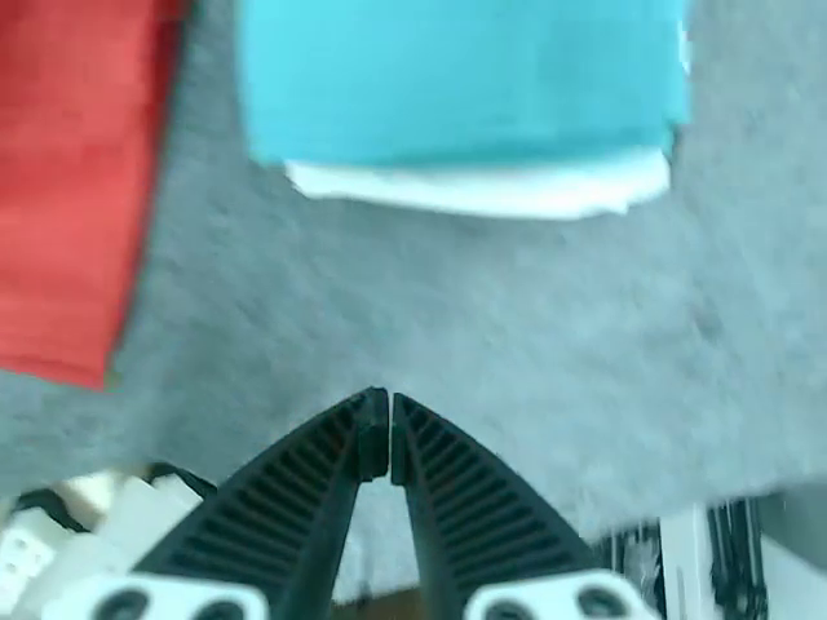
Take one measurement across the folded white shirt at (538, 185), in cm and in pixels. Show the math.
Physical size ≈ 14.2 cm
Edges: (305, 195), (669, 180)
Apparent size = √((669 - 305)² + (195 - 180)²) = 364 px
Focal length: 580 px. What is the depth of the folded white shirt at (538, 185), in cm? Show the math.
Depth = focal length × physical size / apparent size = 580 × 14.2 / 364 = 22.6 cm
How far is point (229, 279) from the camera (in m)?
0.24
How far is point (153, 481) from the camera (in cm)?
25.2
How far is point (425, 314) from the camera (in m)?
0.26
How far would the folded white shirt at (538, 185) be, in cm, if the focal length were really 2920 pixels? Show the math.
Depth = focal length × physical size / apparent size = 2920 × 14.2 / 364 = 113.9 cm
